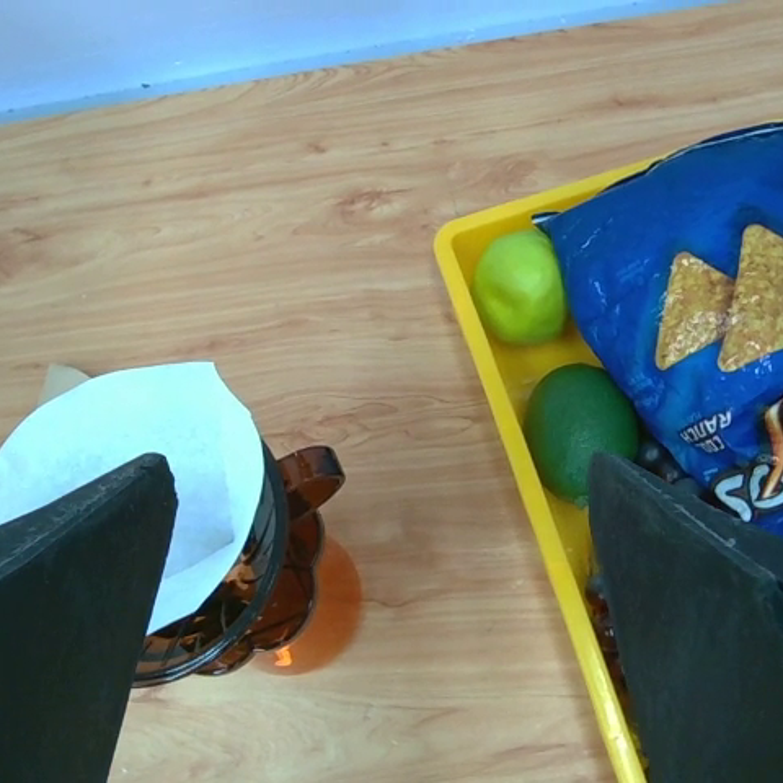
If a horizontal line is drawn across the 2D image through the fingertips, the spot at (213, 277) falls above it.
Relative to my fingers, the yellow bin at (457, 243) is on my right.
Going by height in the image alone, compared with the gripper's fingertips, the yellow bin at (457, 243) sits higher.
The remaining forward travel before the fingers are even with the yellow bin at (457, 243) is 28.2 centimeters.
